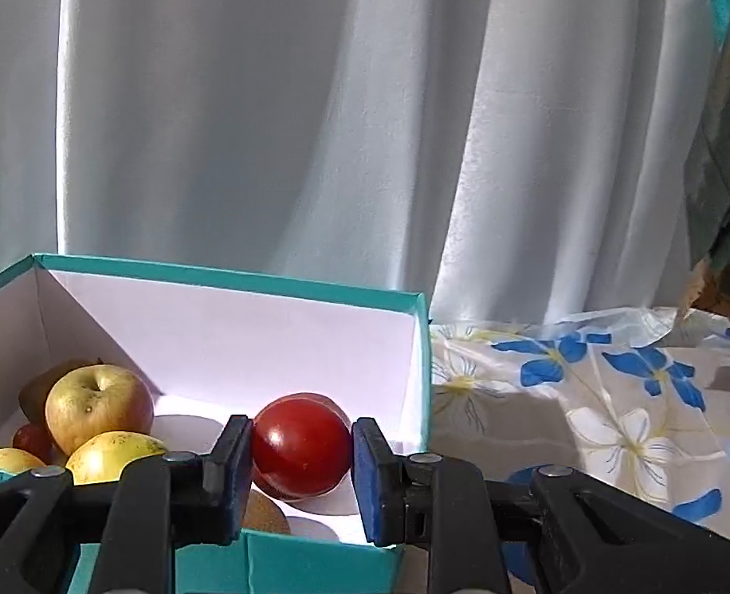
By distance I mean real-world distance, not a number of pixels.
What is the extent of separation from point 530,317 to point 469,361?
0.110 m

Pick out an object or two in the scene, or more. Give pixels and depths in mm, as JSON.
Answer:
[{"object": "teal box", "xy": [323, 561], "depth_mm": 192}]

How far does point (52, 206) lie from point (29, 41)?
146 millimetres

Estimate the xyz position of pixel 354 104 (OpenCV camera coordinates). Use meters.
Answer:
(-0.007, -0.157, 0.471)

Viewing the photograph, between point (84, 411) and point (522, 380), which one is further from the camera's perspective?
point (522, 380)

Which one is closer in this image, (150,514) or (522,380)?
(150,514)

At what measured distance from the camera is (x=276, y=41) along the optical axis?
1.438 feet

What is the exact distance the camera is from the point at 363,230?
1.719 feet

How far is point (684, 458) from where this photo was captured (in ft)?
1.295

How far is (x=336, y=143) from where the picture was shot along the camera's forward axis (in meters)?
0.487

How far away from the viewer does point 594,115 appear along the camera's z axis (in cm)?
47.0

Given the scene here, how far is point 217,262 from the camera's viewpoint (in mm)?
521

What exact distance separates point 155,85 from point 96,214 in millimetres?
120

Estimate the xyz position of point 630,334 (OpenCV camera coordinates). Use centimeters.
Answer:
(26.9, 3.8, 55.8)

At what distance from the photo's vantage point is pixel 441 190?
514 mm

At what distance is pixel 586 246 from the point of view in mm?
534

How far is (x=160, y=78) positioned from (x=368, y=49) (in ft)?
0.548

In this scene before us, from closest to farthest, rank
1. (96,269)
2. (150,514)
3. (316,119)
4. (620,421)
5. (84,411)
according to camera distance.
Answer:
(150,514) < (84,411) < (96,269) < (620,421) < (316,119)
